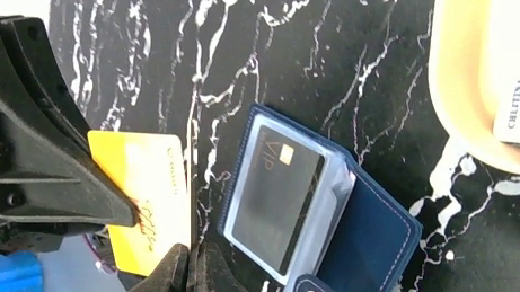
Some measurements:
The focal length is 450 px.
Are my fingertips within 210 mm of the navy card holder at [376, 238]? yes
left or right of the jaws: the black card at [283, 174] Horizontally, the black card at [283, 174] is offset from the gripper to the right.
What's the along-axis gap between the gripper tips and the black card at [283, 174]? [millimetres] The gripper's remaining advance to be level with the black card at [283, 174] is 103 mm.
